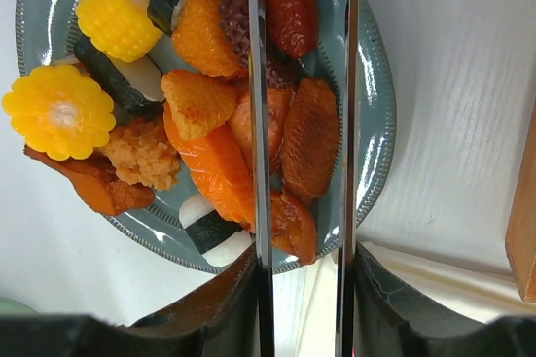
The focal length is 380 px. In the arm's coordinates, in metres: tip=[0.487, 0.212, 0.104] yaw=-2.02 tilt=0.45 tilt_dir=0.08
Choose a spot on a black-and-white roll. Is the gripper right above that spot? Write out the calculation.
Black-and-white roll: at (219, 239)
Spot straight below the gripper: (337, 173)
Offset right in the picture ≈ -0.066 m
Offset up in the picture ≈ -0.042 m
Picture right, in the arm's axes = (cos(yaw), sin(yaw)) = (cos(-2.02), sin(-2.02)) = (-0.434, -0.901)
Picture up, in the arm's axes = (-sin(yaw), cos(yaw)) = (0.901, -0.434)
Move = offset right * picture right + offset up * picture up = -0.066 * (-0.434, -0.901) + (-0.042) * (0.901, -0.434) = (-0.009, 0.078) m
New position = tip + move = (0.487, 0.212) + (-0.009, 0.078) = (0.478, 0.290) m
Distance to move = sqrt((-0.009)^2 + 0.078^2) = 0.079 m
Lined up (within 0.02 m)? 0.079 >= 0.02, so no
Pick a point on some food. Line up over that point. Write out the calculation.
Food: at (111, 12)
Spot straight below the gripper: (337, 173)
Offset right in the picture ≈ -0.105 m
Offset up in the picture ≈ 0.080 m
Picture right, in the arm's axes = (cos(yaw), sin(yaw)) = (cos(-2.02), sin(-2.02)) = (-0.434, -0.901)
Picture up, in the arm's axes = (-sin(yaw), cos(yaw)) = (0.901, -0.434)
Move = offset right * picture right + offset up * picture up = -0.105 * (-0.434, -0.901) + 0.080 * (0.901, -0.434) = (0.118, 0.060) m
New position = tip + move = (0.487, 0.212) + (0.118, 0.060) = (0.605, 0.272) m
Distance to move = sqrt(0.118^2 + 0.060^2) = 0.132 m
Already lined up (within 0.02 m)? 0.132 >= 0.02, so no
